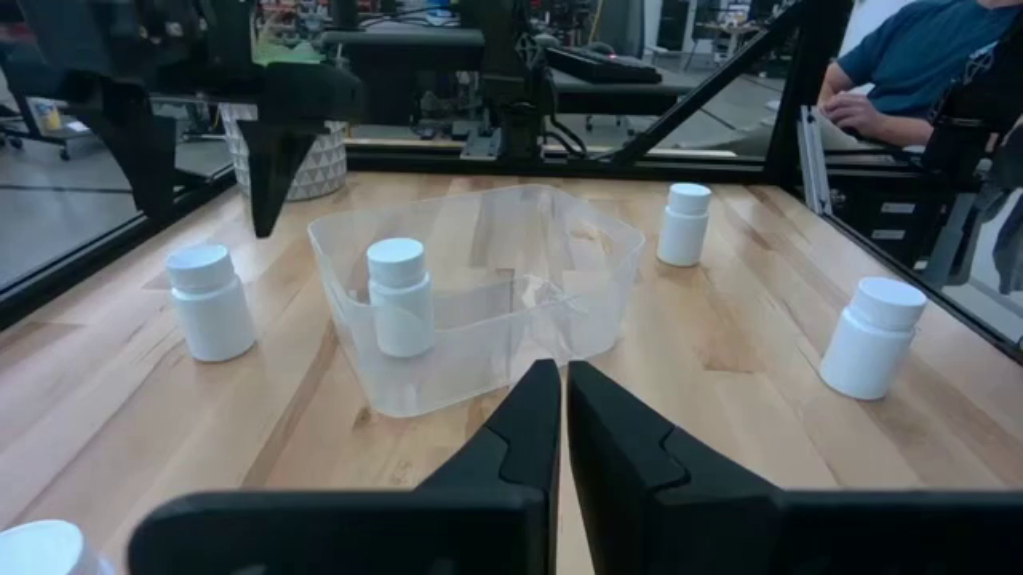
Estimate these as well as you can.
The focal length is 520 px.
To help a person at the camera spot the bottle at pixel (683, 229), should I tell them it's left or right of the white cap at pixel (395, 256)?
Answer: Right.
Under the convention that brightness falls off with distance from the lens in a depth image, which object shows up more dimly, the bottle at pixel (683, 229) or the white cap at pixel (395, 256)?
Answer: The bottle.
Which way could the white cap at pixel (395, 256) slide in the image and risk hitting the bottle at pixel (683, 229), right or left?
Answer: Right.
